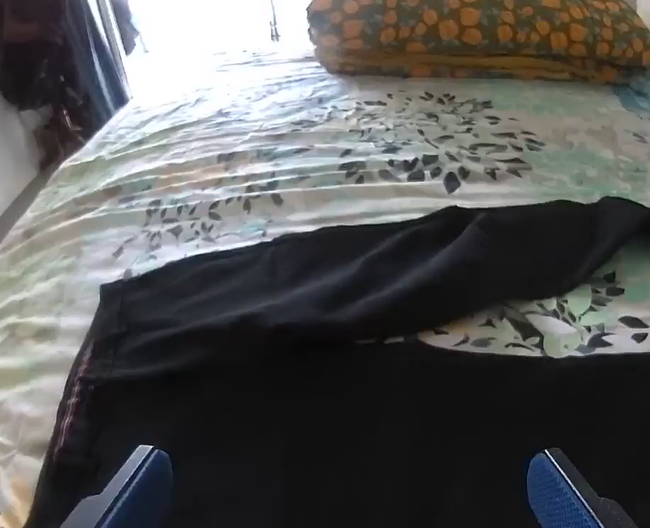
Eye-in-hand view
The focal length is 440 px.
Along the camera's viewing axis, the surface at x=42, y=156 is 231 cm out.
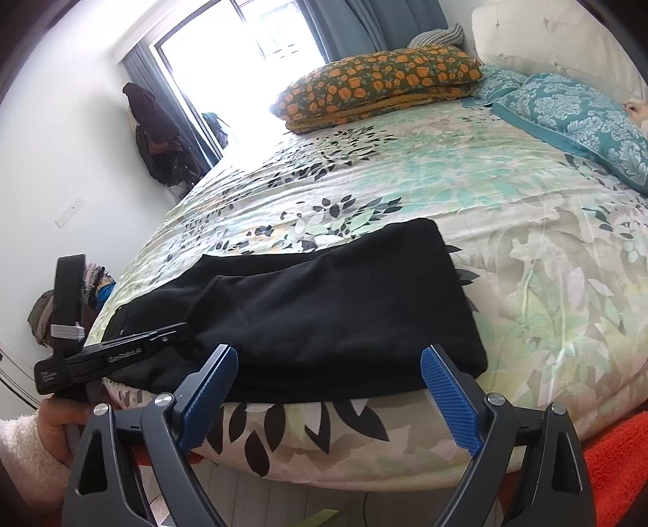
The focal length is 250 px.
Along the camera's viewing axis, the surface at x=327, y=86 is 80 cm out.
